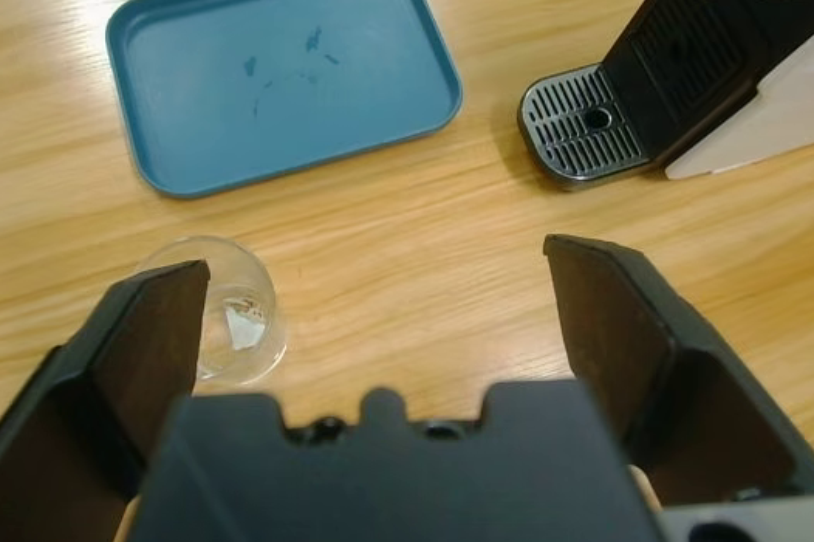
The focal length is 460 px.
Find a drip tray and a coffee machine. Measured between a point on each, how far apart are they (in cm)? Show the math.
Drip tray: at (578, 133), depth: about 31.9 cm
Coffee machine: at (728, 73), depth: about 24.6 cm
Difference in the image plane: about 5.1 cm
Depth difference = 31.9 - 24.6 = 7.3 cm
Straight-line distance = sqrt(difference in the image plane^2 + depth difference^2) = sqrt(5.1^2 + 7.3^2) = 8.9 cm
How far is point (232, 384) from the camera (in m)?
0.288
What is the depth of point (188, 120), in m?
0.331
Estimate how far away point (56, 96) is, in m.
0.332
